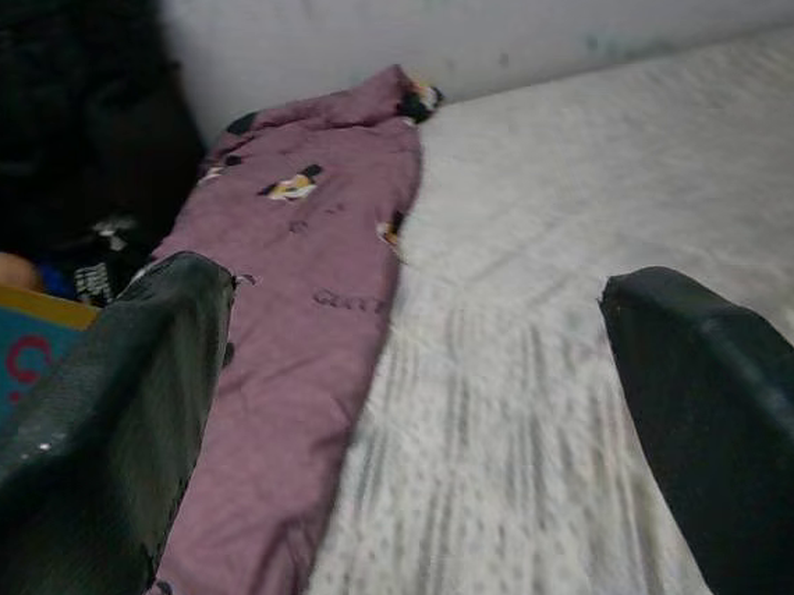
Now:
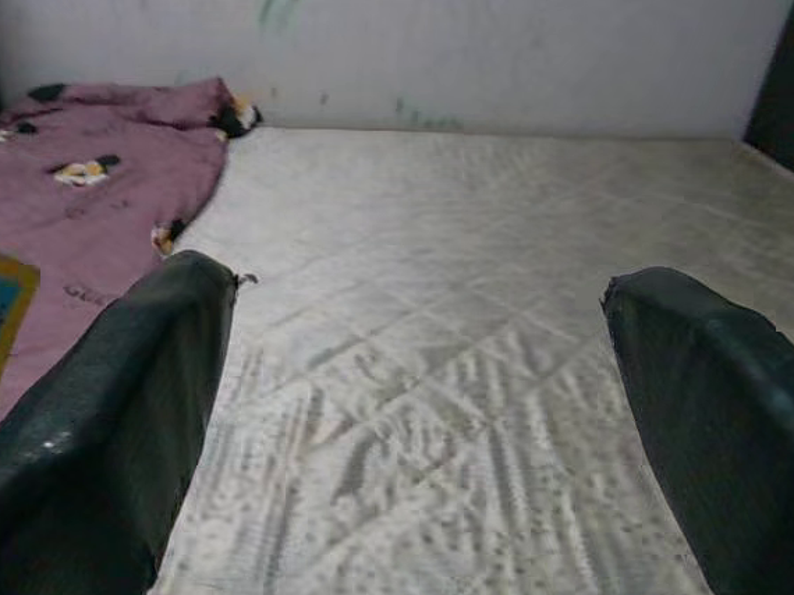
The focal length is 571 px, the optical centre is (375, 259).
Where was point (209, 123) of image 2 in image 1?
[395, 112]
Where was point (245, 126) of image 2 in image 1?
[429, 107]
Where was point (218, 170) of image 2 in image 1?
[417, 156]
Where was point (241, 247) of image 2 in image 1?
[467, 227]
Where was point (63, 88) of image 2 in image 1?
[253, 117]
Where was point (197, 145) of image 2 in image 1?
[389, 137]
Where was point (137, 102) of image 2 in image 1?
[320, 112]
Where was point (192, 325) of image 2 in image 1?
on the gripper
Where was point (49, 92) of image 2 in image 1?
[243, 124]
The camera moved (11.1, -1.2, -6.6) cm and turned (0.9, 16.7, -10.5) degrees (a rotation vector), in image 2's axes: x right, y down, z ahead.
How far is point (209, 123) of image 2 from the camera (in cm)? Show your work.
In image 1: (395, 112)
Lens distortion: small
With the camera's turn undone = (395, 112) rotated by (-0.9, -16.7, 10.5) degrees = (253, 109)
Shift in x = 253 - 209 = 44 px
Pixels from centre = 253 - 375 = -122 px
Depth = (focal length * move right - pixels from centre * move ahead) / shift = (571 * 11.1 - (-122) * (-6.6)) / 44 = (6338.1 - 805.2) / 44 = 5532.9 / 44 = 125.7 cm
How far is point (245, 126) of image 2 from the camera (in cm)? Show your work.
In image 1: (429, 107)
Lens distortion: small
With the camera's turn undone = (429, 107) rotated by (-0.9, -16.7, 10.5) degrees = (288, 112)
Shift in x = 288 - 245 = 43 px
Pixels from centre = 288 - 375 = -87 px
Depth = (focal length * move right - pixels from centre * move ahead) / shift = (571 * 11.1 - (-87) * (-6.6)) / 43 = (6338.1 - 574.2) / 43 = 5763.9 / 43 = 134.0 cm
